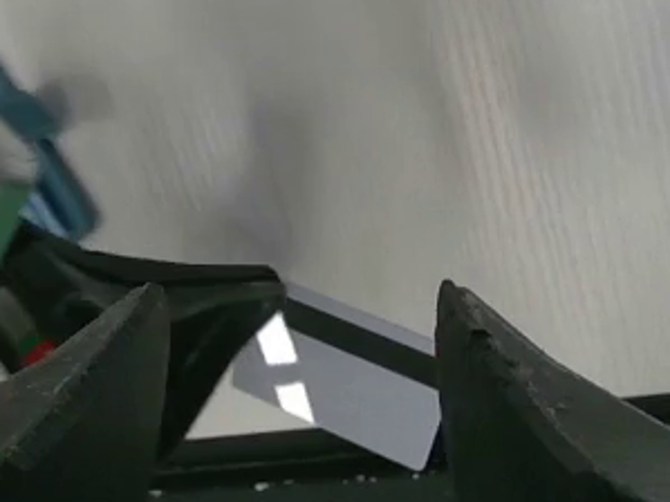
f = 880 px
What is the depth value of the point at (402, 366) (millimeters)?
339 mm.
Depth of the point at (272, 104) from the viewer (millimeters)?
325 mm.
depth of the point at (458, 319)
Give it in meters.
0.127 m.
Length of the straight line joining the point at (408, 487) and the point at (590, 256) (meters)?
0.118 m.
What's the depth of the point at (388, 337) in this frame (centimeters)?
33.7 cm.
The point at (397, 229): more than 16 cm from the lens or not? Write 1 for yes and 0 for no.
1
